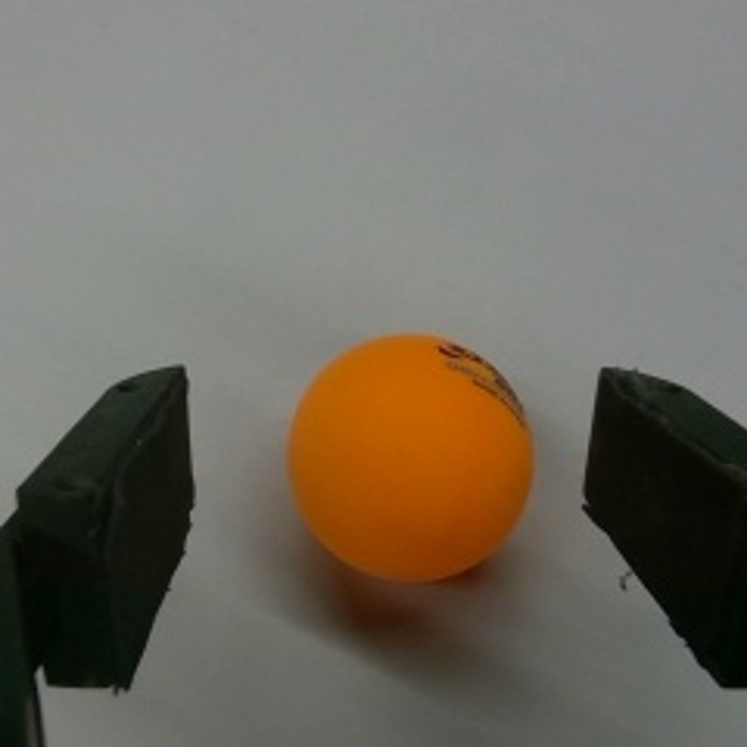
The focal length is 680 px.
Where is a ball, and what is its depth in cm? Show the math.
Location: (412, 443)
Edges: (409, 334), (409, 580)
Apparent size = 580 - 334 = 246 px
True size ≈ 3.8 cm
Distance from the camera = focal length · true size / apparent size = 680 · 3.8 / 246 = 10.5 cm
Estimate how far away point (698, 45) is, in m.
0.20
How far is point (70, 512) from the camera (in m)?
0.06
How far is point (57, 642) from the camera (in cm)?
6.7
